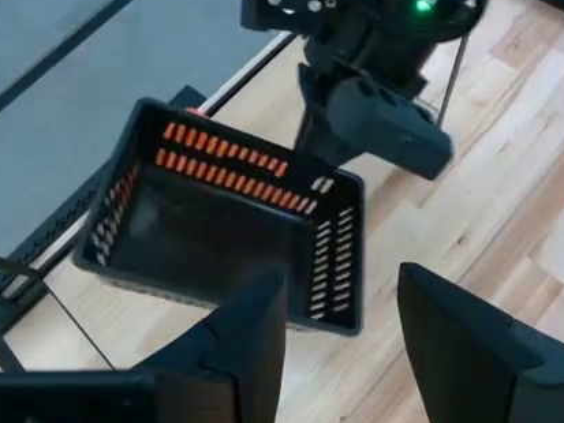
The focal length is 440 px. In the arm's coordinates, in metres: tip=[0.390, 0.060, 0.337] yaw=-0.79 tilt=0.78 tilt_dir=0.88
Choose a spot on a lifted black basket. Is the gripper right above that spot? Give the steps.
Lifted black basket: pixel (221, 232)
Where the gripper would land: (348, 375)
Error right in the picture ≈ -0.080 m
Error up in the picture ≈ 0.081 m
Picture right, in the arm's axes = (cos(yaw), sin(yaw)) = (cos(-0.79), sin(-0.79)) = (0.704, -0.710)
Picture up, in the arm's axes = (-sin(yaw), cos(yaw)) = (0.710, 0.704)
Move = error right · picture right + error up · picture up = -0.080 · (0.704, -0.710) + 0.081 · (0.710, 0.704) = (0.001, 0.114) m
Goal = tip + move = (0.390, 0.060) + (0.001, 0.114) = (0.391, 0.174) m
Length of the move = √(0.001² + 0.114²) = 0.114 m
Lined up (within 0.02 m)? 0.114 ≥ 0.02, so no
